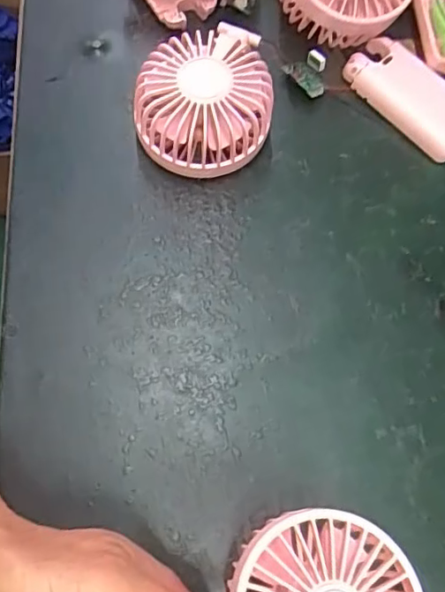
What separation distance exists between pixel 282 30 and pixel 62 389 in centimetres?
29.5

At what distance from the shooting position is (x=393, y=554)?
0.881 feet

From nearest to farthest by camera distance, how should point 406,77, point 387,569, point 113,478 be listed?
point 387,569 < point 113,478 < point 406,77

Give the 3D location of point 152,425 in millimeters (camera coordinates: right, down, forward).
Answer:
(-41, 75, 318)

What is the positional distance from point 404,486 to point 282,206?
0.180m

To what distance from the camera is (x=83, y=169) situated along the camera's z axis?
1.223ft

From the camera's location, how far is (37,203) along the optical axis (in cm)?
35.7

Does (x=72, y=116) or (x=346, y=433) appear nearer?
(x=346, y=433)

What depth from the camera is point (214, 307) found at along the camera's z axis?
1.122 ft

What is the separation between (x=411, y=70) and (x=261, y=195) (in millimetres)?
132

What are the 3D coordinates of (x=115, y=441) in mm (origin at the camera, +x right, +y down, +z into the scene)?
(-61, 83, 311)

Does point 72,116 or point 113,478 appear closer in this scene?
point 113,478

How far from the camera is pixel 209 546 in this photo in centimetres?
30.2

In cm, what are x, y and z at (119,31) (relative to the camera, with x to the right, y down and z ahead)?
(-7.6, -19.5, 40.5)

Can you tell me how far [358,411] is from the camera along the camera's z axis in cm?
32.9

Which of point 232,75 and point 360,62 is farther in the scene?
point 360,62

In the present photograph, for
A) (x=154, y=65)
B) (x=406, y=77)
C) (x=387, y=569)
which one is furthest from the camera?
(x=406, y=77)

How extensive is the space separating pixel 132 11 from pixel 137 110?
0.120m

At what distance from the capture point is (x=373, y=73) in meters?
0.385

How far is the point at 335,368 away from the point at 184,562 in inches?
5.42

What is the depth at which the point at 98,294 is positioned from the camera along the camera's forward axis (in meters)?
0.338

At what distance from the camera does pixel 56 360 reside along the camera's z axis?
0.325m

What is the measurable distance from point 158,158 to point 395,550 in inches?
10.10
